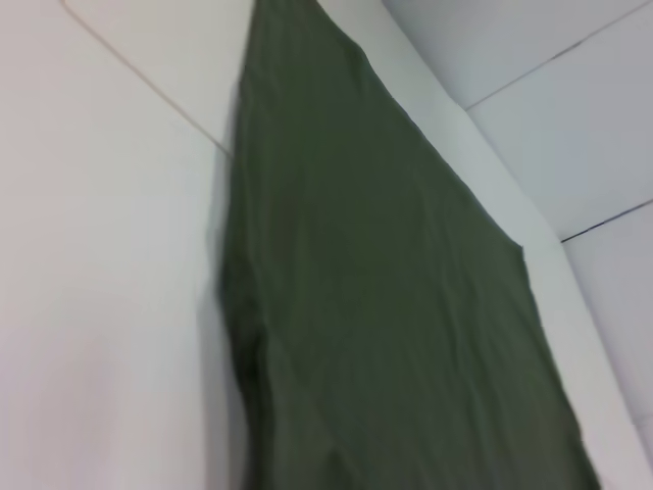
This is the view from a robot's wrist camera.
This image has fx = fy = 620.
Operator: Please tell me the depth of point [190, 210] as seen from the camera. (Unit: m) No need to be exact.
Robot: 0.30 meters
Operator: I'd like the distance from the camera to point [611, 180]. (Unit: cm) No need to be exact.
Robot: 112 centimeters
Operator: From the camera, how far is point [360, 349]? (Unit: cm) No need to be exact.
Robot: 37 centimeters
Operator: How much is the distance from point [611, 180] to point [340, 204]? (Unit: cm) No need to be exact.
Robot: 86 centimeters
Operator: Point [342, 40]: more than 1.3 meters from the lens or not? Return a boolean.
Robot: false
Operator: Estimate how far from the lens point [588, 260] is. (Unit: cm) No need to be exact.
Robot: 118 centimeters
